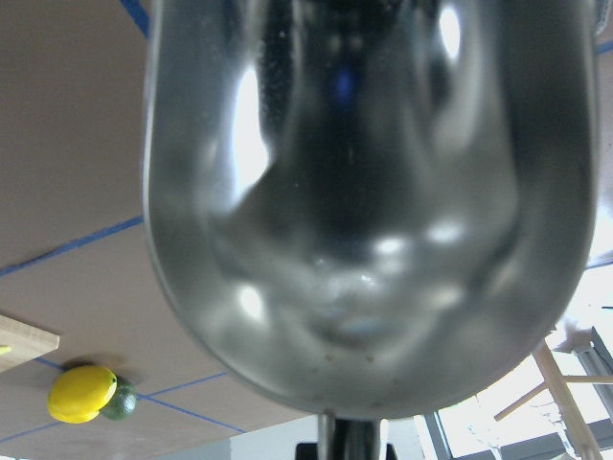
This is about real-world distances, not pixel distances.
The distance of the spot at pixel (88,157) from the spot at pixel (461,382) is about 318mm.
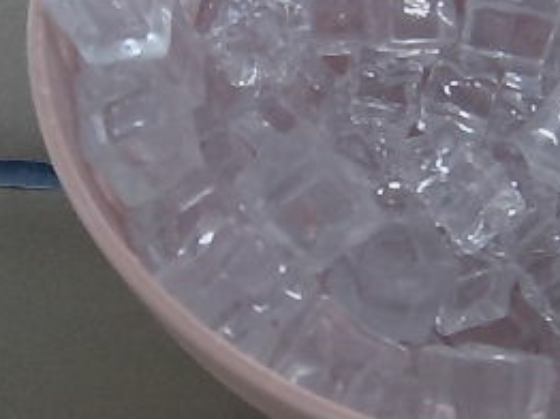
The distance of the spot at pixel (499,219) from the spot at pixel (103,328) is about 111mm.
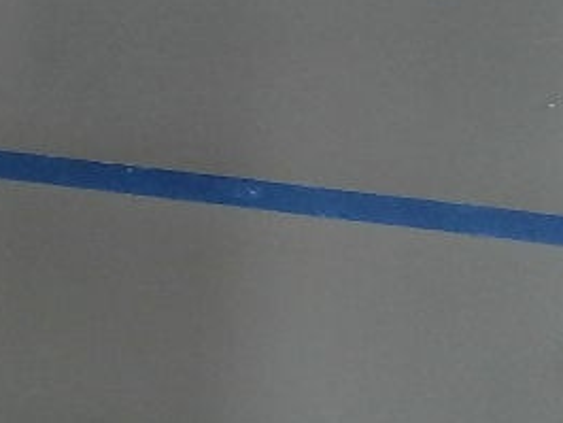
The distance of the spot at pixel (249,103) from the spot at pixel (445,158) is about 69mm.
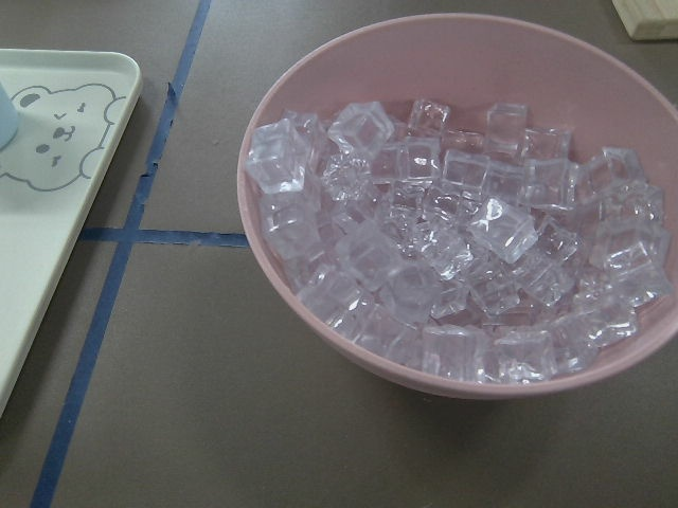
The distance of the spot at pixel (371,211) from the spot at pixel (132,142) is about 202mm.
